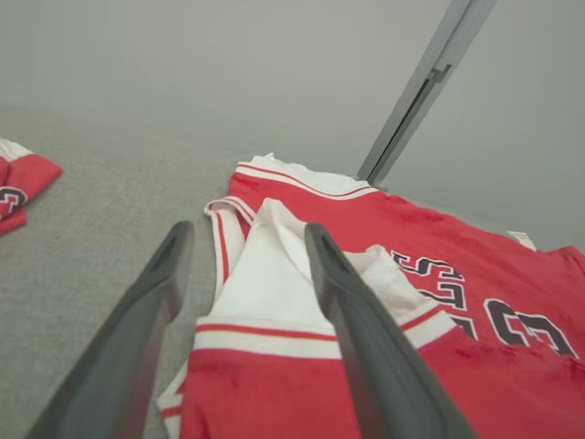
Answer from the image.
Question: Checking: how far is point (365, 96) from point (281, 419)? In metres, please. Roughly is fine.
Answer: 0.58 metres or so.

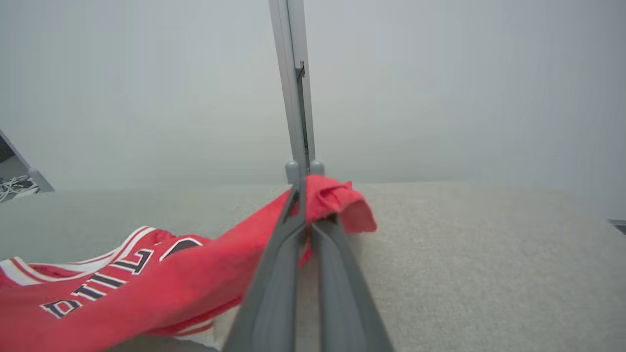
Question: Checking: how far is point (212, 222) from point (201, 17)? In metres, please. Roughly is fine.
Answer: 0.45 metres or so.

